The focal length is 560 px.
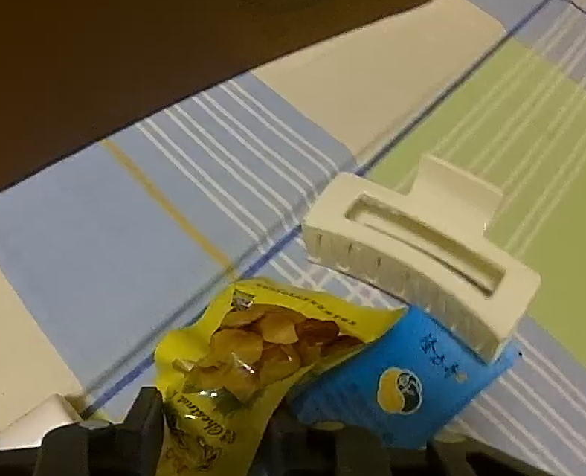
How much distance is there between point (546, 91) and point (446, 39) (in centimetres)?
6.2

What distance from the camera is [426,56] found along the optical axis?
279mm

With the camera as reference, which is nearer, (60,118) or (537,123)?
(60,118)

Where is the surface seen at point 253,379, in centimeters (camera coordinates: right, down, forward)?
(-1.0, 3.8, 14.5)

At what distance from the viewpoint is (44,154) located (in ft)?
0.719

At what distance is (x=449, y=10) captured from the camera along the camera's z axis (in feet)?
0.987

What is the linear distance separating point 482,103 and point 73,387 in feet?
0.759

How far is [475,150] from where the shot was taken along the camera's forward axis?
25.3 centimetres

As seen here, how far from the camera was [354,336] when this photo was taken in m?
0.163

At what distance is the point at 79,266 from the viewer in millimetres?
208

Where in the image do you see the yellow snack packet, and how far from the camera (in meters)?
[249, 359], 0.148 meters

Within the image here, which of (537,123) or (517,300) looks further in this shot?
(537,123)

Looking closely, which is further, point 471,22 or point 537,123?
point 471,22

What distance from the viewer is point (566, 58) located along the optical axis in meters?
0.295

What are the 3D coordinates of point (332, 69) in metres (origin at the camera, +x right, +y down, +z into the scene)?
(0.021, -0.083, 0.267)

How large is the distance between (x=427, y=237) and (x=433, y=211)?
0.039ft

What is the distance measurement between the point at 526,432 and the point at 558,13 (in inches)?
10.53

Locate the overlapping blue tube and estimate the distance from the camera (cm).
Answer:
(406, 390), 19.1 cm

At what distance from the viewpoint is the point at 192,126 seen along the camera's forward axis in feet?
0.799
